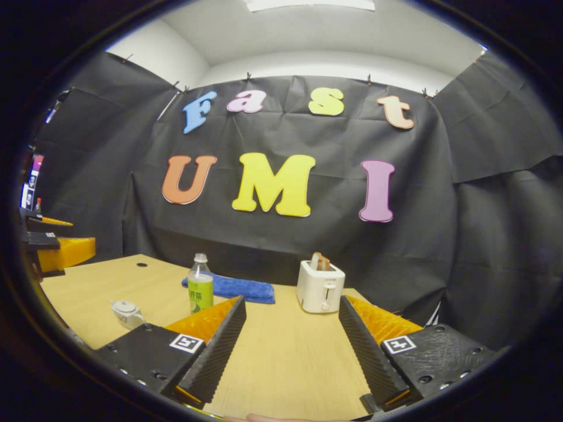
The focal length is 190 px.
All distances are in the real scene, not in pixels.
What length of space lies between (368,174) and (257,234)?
1.770 ft

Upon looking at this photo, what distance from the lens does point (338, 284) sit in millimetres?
483

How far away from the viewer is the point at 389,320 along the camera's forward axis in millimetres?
86

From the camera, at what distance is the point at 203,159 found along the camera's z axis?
0.891 m

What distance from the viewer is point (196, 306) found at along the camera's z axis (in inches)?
13.56

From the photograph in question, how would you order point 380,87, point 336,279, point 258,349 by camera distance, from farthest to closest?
point 380,87
point 336,279
point 258,349

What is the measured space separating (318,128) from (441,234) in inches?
31.72

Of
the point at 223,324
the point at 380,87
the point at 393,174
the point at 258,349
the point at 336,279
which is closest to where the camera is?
the point at 223,324

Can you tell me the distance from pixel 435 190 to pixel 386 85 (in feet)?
2.729

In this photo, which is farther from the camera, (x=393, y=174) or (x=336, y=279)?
(x=393, y=174)

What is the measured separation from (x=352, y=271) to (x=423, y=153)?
717 mm

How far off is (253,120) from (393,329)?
3.429 ft

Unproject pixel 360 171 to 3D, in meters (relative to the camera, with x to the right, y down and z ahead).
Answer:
(0.329, -0.192, 0.725)

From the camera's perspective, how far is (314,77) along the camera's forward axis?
89.6 centimetres

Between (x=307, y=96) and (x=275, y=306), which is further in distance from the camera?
(x=307, y=96)

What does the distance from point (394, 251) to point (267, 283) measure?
536 millimetres

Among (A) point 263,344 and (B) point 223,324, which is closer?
(B) point 223,324

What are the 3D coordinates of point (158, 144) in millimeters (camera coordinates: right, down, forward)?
(-830, -502, 975)

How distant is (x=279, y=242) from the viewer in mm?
741

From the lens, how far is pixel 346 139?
0.786 meters

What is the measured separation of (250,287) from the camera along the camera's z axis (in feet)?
2.017

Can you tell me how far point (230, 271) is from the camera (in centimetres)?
76.6

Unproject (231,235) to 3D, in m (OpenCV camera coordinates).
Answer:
(-0.213, 0.120, 0.779)
